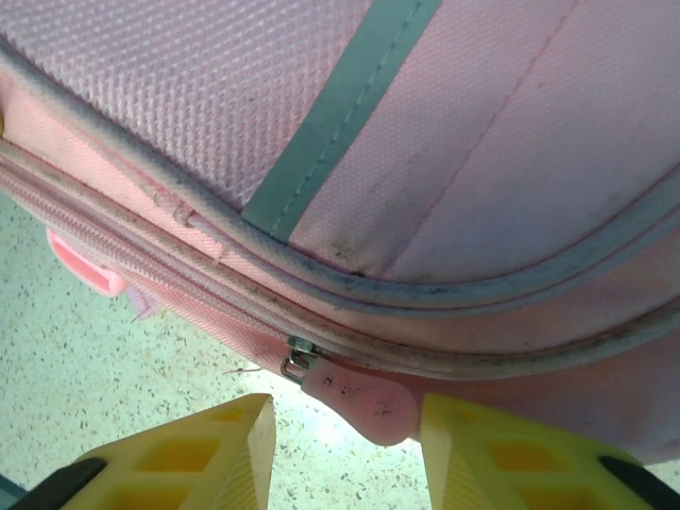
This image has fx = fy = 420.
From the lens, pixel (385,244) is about 7.7 cm away.
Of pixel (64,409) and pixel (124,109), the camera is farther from pixel (64,409).
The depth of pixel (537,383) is 8.9 cm.
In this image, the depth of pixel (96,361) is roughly 26.4 cm.
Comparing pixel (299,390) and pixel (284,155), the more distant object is pixel (299,390).
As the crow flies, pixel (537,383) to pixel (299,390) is 14.7 cm.
